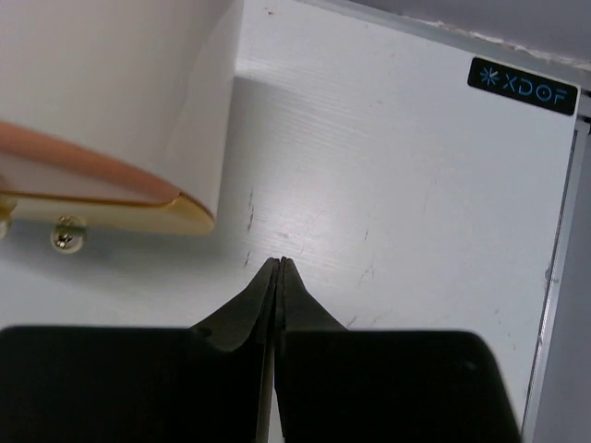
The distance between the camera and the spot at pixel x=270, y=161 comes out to 13.2 inches.
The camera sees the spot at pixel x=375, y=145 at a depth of 13.5 inches.
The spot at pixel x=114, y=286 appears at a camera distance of 12.4 inches.
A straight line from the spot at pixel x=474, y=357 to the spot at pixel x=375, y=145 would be 12.9 inches long.
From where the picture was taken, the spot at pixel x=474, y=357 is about 1.3 inches away.
